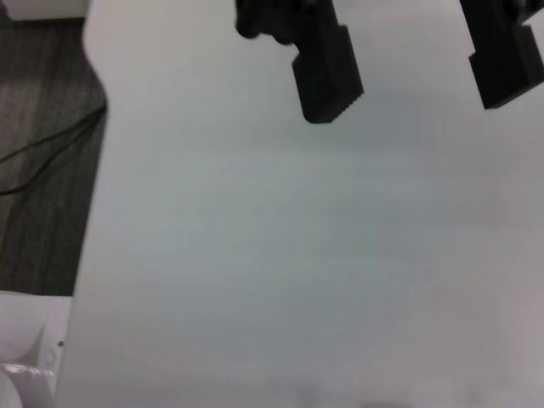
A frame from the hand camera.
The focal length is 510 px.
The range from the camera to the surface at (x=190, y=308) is 0.25 meters.
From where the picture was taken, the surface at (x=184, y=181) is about 0.28 meters away.
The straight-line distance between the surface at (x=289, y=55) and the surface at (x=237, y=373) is 0.18 meters.
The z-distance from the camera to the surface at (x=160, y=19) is 0.32 meters.
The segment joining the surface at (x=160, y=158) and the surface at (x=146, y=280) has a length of 0.07 meters.
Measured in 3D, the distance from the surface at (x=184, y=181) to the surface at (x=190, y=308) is 0.07 meters.
